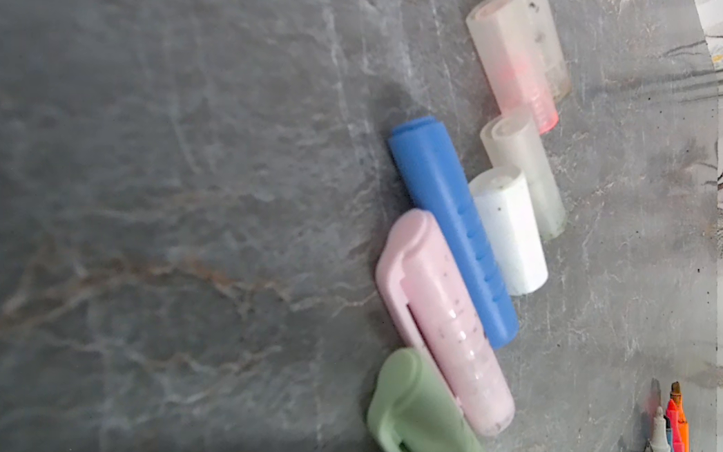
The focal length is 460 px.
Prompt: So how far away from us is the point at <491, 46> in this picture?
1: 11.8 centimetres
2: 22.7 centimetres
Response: 1: 11.8 centimetres

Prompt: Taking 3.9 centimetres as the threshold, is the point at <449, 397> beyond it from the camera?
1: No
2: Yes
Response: 2: Yes

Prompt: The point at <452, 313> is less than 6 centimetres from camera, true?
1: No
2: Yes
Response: 1: No

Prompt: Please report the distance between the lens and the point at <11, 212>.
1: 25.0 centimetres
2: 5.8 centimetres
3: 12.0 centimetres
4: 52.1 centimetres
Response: 2: 5.8 centimetres

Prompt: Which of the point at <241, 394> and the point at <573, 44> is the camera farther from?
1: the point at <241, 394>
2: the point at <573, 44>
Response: 2: the point at <573, 44>

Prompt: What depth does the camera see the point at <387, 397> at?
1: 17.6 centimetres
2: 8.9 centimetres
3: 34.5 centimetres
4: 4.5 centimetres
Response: 2: 8.9 centimetres

